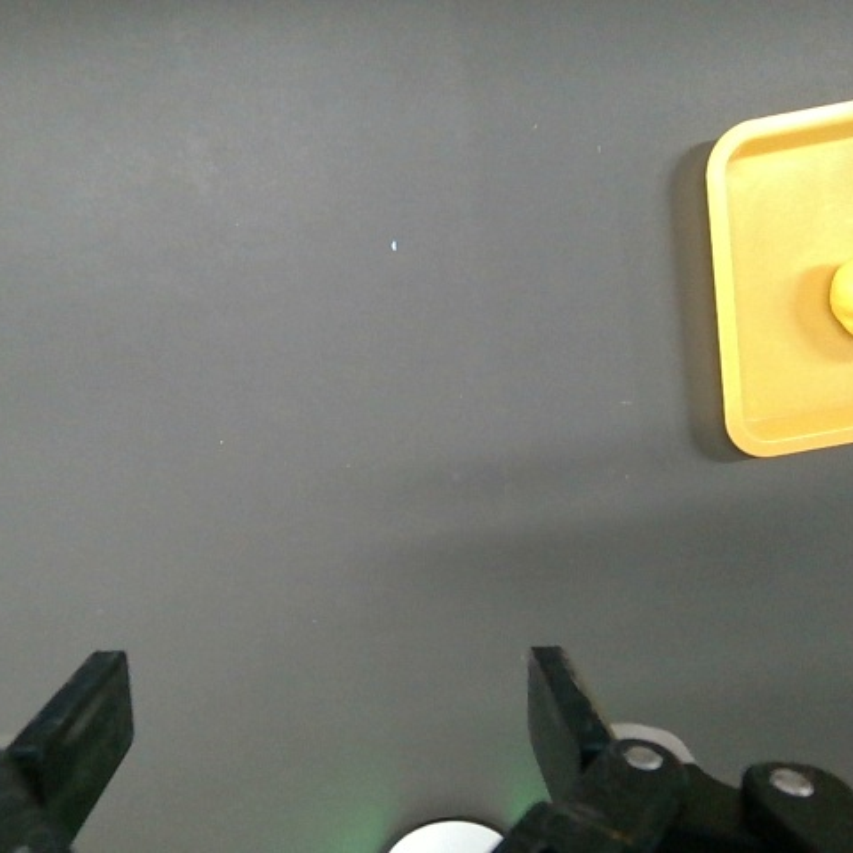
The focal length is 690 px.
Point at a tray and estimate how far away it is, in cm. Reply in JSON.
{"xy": [797, 382], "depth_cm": 57.5}
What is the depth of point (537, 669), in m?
0.141
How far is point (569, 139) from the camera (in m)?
0.539
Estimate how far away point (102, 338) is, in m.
0.571
